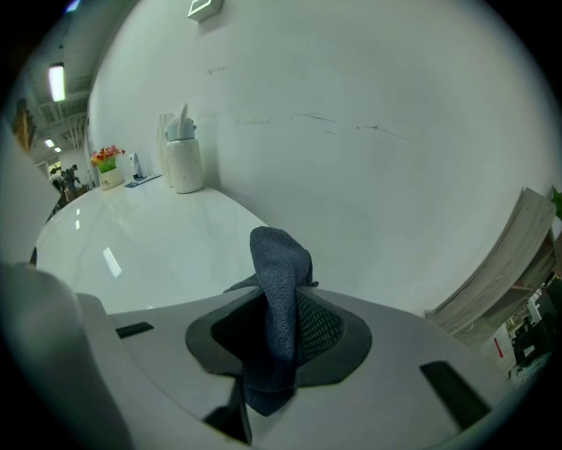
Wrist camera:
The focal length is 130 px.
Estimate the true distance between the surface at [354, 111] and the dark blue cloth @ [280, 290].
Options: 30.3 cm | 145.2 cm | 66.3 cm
30.3 cm
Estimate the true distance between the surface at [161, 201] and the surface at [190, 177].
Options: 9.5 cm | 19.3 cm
9.5 cm
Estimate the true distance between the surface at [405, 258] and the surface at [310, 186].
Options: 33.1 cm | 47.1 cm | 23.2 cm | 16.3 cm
33.1 cm
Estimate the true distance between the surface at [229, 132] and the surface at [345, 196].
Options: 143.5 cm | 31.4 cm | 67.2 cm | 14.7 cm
31.4 cm
